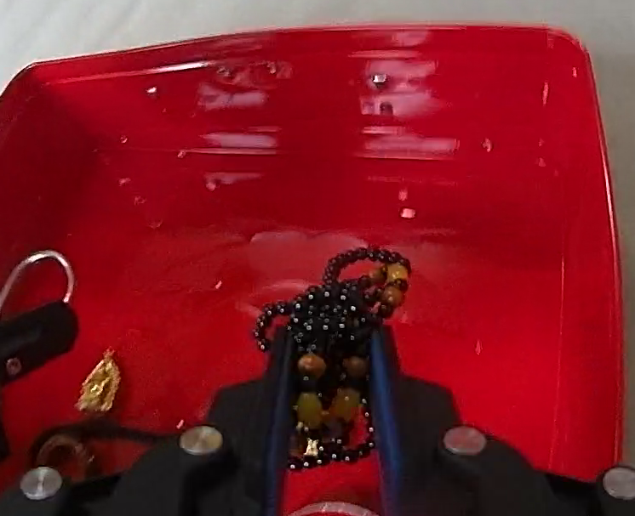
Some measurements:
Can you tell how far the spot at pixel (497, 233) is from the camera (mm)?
Depth: 187mm.
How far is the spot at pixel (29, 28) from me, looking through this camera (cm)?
Around 39.6cm.
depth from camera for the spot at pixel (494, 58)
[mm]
The camera is 157mm from the spot at pixel (494, 58).
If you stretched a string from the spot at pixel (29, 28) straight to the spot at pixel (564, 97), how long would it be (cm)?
Estimated: 45.5cm.
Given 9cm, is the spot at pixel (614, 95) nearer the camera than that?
No.
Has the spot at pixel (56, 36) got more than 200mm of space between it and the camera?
Yes.
